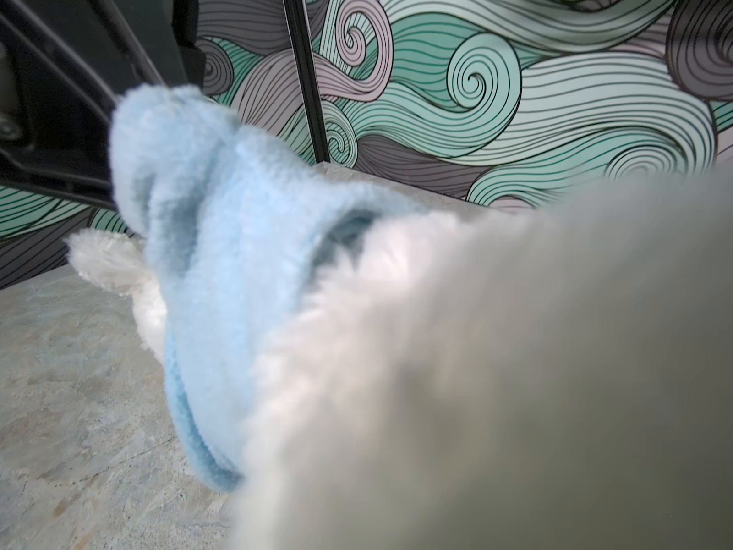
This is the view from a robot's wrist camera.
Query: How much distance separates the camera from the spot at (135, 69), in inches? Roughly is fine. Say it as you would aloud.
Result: Three inches.
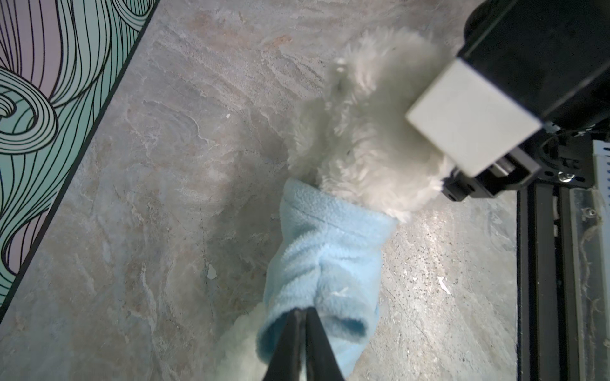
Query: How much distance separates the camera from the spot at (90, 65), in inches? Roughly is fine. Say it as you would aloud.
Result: Seventeen inches.
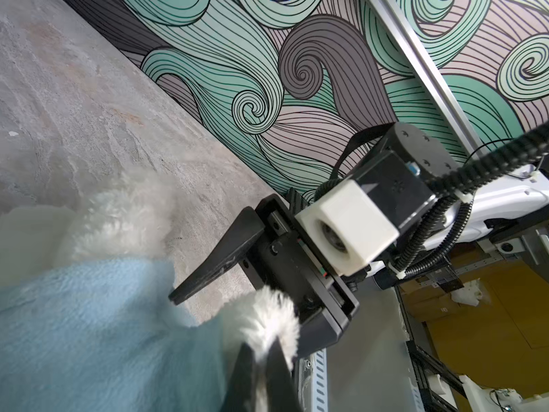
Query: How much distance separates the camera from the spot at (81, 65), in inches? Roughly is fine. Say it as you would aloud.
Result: Sixteen inches.
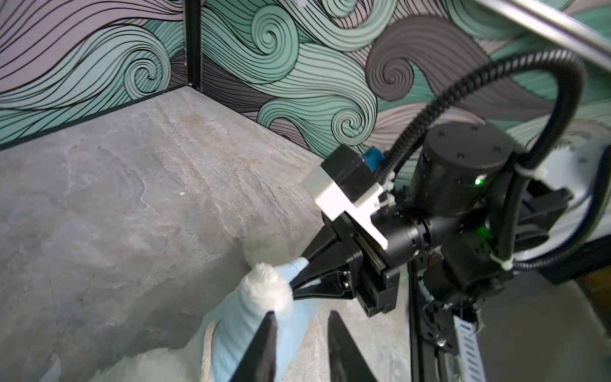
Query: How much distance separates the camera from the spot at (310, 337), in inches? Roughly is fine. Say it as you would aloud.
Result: Twelve inches.
